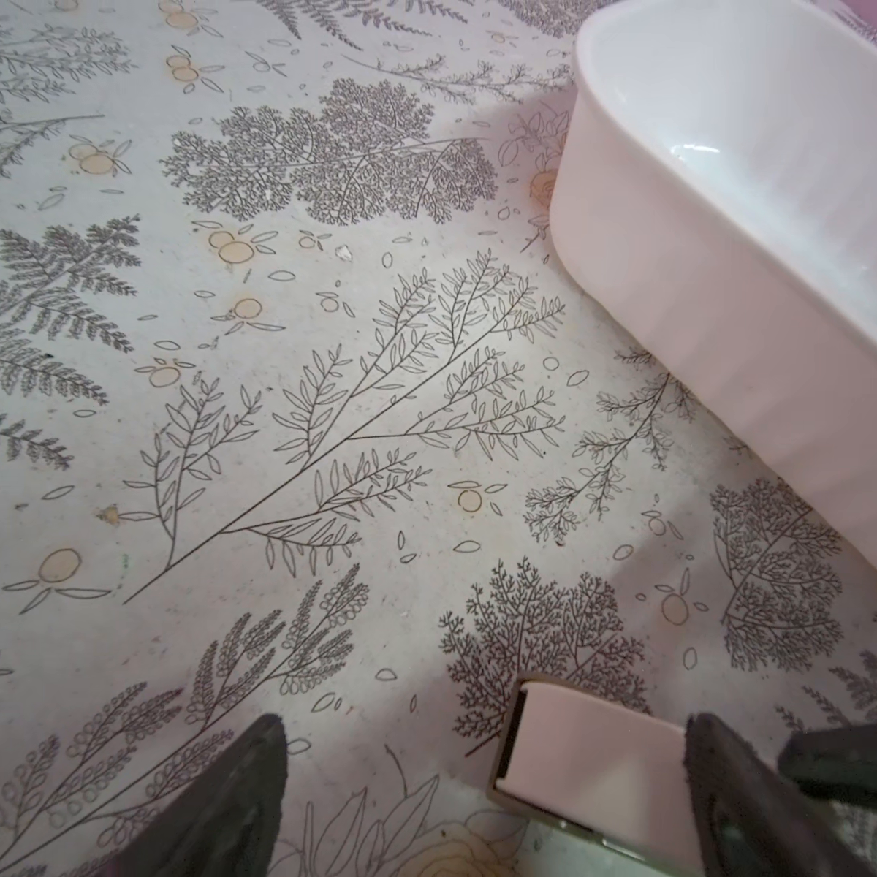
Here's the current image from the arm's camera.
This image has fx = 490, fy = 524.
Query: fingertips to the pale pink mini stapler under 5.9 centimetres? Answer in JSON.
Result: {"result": true}
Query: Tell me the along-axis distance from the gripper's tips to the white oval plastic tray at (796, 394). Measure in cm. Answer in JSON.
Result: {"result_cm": 8.2}
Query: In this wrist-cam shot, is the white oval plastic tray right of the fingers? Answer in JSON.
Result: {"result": true}
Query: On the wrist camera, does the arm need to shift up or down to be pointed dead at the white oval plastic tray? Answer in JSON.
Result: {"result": "up"}
